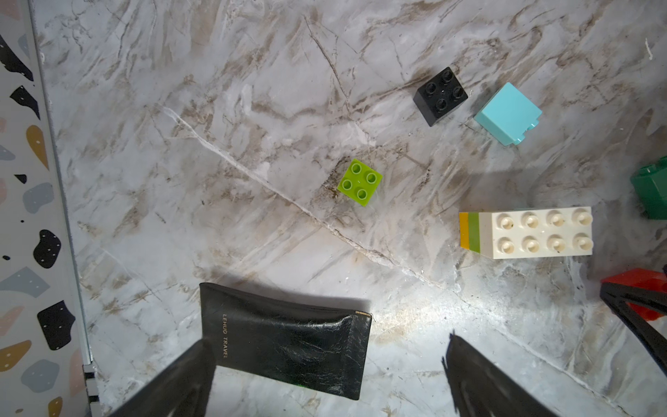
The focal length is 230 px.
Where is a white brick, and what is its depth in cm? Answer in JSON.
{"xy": [538, 232], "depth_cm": 16.5}
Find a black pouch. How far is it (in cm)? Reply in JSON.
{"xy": [285, 346], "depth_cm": 23.2}
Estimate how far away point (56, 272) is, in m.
0.326
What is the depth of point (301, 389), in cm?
25.1
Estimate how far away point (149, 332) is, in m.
0.273
